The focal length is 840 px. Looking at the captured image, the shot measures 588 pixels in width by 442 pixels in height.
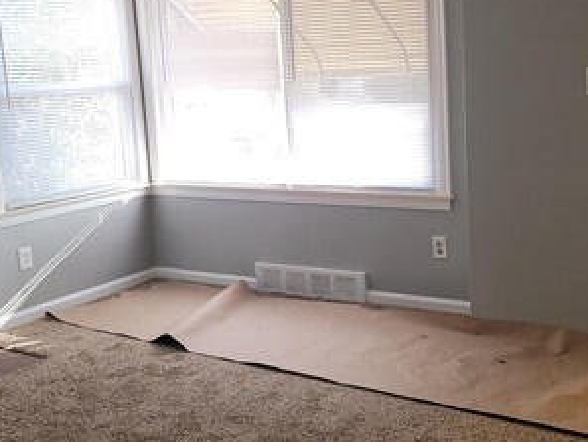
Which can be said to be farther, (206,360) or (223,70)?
(223,70)

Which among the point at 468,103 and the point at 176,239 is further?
the point at 176,239

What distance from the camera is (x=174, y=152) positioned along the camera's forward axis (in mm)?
5293

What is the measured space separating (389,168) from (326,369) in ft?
3.98

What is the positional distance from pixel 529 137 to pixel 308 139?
55.0 inches

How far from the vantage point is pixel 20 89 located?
15.1 feet

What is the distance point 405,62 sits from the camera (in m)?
4.26

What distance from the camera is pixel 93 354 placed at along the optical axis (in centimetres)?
420

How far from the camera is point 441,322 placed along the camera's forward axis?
164 inches

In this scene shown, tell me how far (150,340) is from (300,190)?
115 centimetres

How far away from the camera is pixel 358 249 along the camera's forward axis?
4635 mm

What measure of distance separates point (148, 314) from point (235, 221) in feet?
2.51

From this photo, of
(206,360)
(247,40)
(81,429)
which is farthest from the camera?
(247,40)

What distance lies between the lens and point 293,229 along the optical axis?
4874 millimetres

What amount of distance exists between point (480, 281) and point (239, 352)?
1.19 m

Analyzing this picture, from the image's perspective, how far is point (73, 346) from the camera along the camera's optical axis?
14.2 feet

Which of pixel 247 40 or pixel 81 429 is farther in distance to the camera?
pixel 247 40

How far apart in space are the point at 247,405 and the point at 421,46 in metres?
1.96

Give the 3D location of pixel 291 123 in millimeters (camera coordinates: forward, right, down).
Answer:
(4741, -12, -551)

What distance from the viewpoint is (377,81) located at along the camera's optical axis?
4.38m

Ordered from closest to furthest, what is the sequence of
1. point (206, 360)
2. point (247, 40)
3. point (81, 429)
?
point (81, 429) < point (206, 360) < point (247, 40)

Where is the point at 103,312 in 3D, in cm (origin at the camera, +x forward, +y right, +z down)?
(484, -103, 50)

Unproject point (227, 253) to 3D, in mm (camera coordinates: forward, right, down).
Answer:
(5186, -388, 192)
